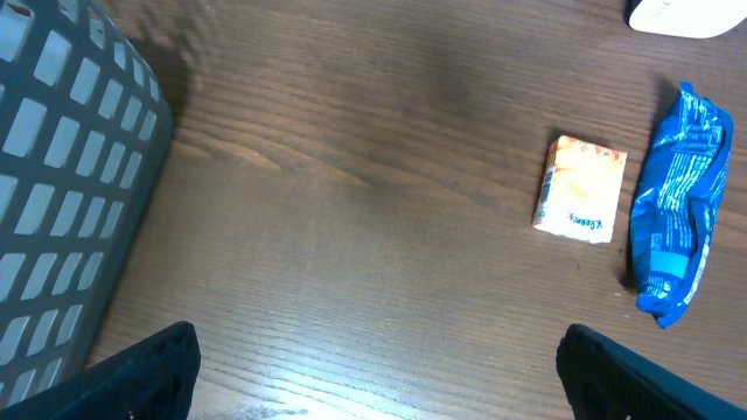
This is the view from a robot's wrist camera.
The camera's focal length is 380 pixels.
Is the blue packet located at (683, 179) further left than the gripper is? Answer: No.
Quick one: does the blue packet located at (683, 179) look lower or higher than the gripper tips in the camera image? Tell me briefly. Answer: The blue packet located at (683, 179) is higher in the camera image.
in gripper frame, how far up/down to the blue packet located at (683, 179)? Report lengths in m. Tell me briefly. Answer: You'd move 0.037 m down.
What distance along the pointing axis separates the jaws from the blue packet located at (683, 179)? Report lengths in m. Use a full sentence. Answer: In the pointing direction, the distance still to close between the jaws and the blue packet located at (683, 179) is 0.211 m.
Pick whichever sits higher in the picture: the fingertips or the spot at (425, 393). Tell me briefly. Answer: In the picture, the fingertips appear higher than the spot at (425, 393).
